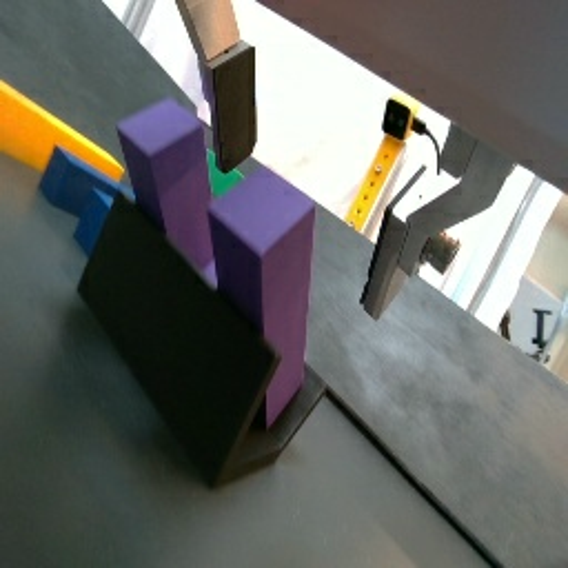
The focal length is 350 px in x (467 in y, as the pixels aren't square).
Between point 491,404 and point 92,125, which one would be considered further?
point 92,125

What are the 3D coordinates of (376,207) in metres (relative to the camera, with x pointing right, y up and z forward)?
(0.165, 0.099, 0.581)

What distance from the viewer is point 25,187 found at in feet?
0.87

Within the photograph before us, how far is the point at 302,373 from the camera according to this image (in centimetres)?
20.1

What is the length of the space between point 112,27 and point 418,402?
55.9 centimetres

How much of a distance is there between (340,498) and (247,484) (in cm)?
7.5

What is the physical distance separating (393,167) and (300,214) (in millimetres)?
476

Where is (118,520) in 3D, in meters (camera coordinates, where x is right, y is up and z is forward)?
(-0.047, -0.052, 0.102)

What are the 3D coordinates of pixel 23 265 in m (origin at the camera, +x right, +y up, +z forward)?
(-0.131, 0.008, 0.177)

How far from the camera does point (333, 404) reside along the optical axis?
357 millimetres

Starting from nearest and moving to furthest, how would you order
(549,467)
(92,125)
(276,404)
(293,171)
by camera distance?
(276,404) < (549,467) < (92,125) < (293,171)

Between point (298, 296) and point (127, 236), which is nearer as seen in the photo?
point (298, 296)

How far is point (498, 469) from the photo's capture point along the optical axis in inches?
12.65

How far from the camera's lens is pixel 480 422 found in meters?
0.35

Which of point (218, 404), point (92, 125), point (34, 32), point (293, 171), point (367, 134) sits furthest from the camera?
point (293, 171)

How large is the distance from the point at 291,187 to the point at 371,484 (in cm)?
19.0

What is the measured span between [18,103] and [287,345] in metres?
0.29

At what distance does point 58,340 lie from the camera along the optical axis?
148mm

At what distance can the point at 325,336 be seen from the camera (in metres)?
0.40

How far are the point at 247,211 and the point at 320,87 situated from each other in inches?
22.71

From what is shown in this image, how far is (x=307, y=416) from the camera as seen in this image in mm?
199

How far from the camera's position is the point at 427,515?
27.7 centimetres

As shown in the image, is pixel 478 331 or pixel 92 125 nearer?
pixel 478 331
